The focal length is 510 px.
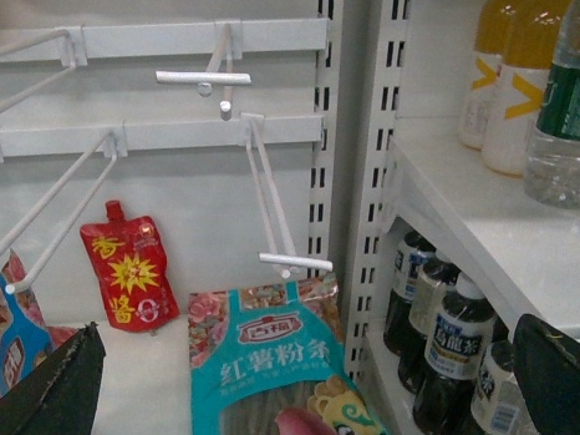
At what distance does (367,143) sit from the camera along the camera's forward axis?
604 mm

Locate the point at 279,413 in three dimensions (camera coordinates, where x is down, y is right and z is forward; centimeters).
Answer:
(19.0, -1.1, 47.5)

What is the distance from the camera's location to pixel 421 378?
0.567m

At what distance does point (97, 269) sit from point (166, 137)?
0.201 meters

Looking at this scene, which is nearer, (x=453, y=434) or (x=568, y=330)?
(x=568, y=330)

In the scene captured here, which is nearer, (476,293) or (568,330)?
(568,330)

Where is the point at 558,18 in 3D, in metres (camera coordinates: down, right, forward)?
(-0.166, 0.222, 0.433)

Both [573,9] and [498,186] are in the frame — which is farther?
[498,186]

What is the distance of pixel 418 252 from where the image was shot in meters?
0.604

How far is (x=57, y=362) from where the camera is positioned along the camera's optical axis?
8.1cm

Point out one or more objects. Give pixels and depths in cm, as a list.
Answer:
- snack bag (286,424): 45.9 cm

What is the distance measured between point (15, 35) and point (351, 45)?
34.7cm

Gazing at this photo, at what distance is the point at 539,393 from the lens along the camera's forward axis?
0.094 metres

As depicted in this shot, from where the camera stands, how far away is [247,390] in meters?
0.507

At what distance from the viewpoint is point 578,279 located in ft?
1.126

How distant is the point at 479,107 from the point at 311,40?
187 millimetres

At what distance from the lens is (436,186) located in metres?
0.475

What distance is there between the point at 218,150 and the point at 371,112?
7.15 inches
